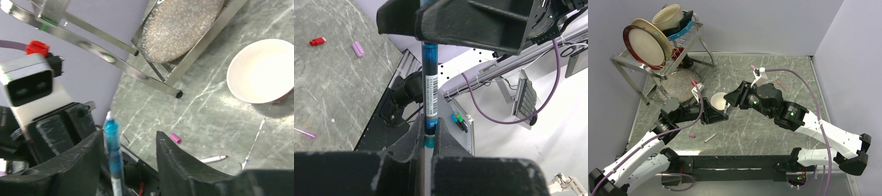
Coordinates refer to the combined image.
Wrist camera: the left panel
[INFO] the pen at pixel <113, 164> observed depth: 144 mm.
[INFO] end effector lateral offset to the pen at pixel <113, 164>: Left 11 mm.
